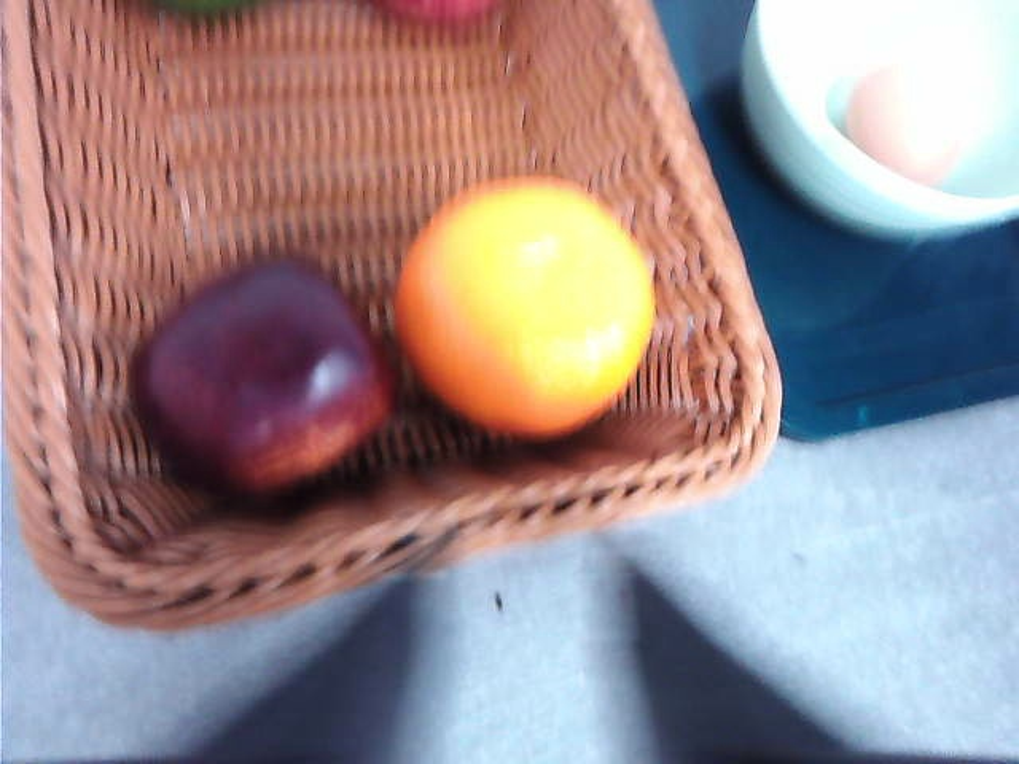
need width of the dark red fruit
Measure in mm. 54mm
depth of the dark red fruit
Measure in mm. 173mm
